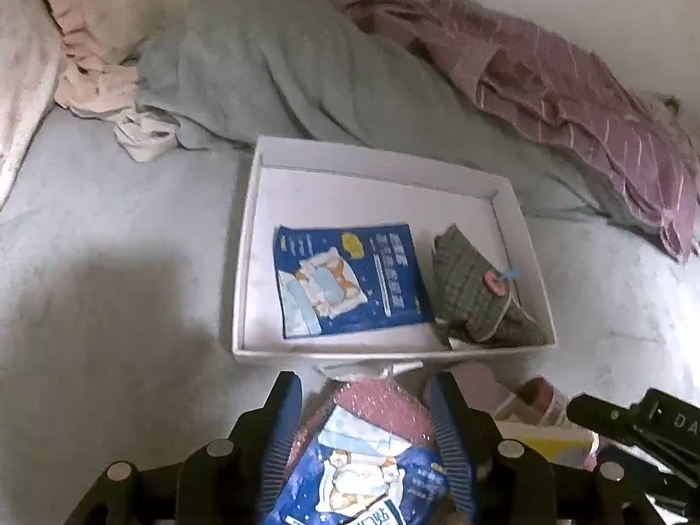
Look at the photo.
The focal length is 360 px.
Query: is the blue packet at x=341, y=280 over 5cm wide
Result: Yes.
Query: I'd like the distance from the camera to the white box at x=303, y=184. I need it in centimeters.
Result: Roughly 32.4cm.
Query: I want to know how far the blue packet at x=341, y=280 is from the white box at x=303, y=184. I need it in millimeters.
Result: 106mm
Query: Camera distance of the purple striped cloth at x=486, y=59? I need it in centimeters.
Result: It's roughly 31.2cm from the lens.
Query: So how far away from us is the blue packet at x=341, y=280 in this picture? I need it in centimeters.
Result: It's roughly 29.1cm from the lens.
